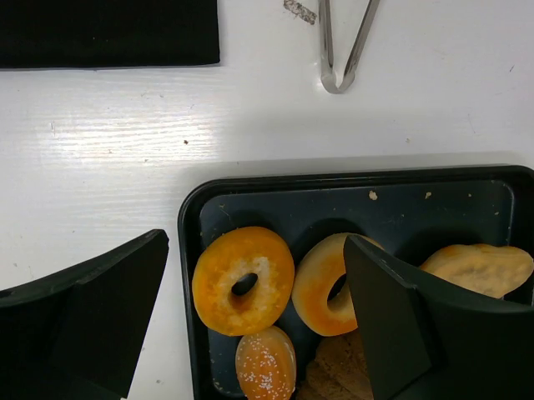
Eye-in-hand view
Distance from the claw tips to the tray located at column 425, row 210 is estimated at 23.1 centimetres.
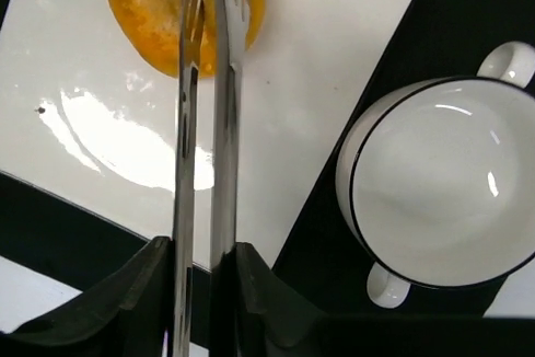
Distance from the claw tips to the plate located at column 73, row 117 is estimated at 15.6 centimetres.
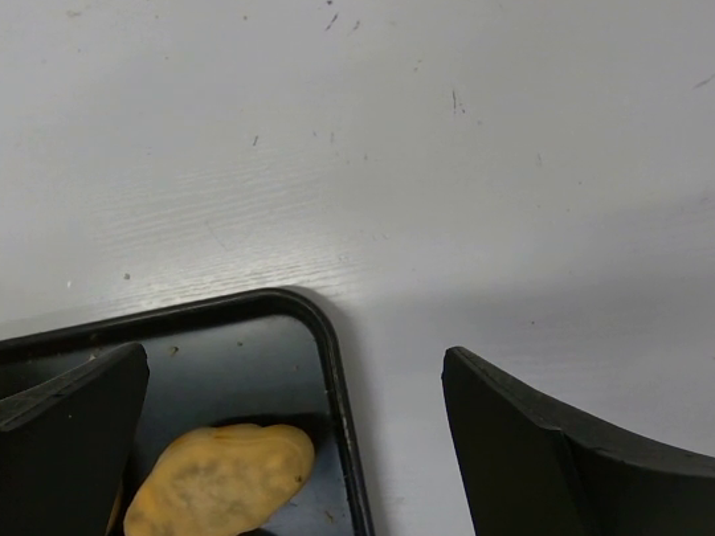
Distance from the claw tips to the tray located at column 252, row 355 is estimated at 16.8 centimetres.
